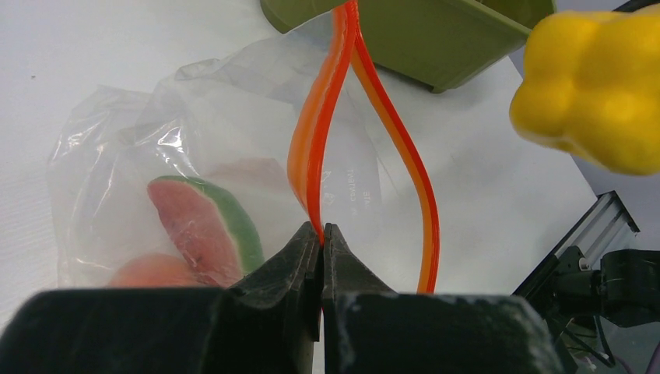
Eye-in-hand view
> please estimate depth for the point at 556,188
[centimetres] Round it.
Maybe 60 centimetres.
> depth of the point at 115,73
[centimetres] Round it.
Depth: 34 centimetres.
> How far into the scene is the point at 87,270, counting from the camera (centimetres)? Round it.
It's roughly 29 centimetres from the lens.
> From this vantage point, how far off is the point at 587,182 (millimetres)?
Its depth is about 649 millimetres.
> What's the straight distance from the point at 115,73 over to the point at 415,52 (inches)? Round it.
Around 14 inches, point to point.
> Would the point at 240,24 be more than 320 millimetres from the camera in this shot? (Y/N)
Y
